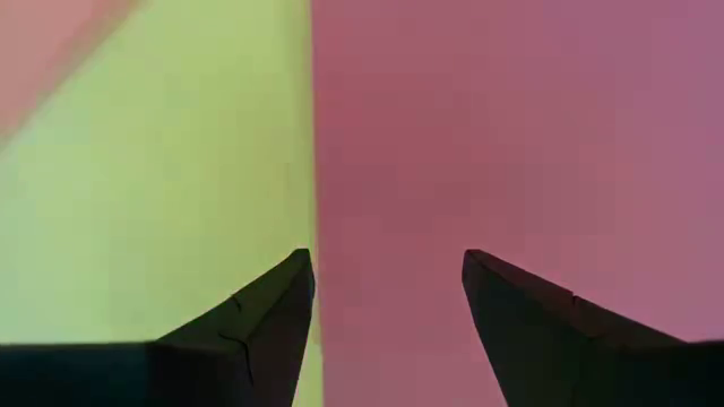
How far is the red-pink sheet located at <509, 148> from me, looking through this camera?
Approximately 130 millimeters
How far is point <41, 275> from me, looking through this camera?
Approximately 129 millimeters
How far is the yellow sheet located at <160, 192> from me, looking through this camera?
Approximately 125 millimeters
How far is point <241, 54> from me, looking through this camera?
Approximately 119 millimeters
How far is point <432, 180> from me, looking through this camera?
Approximately 131 millimeters
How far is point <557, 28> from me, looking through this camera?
Approximately 124 millimeters
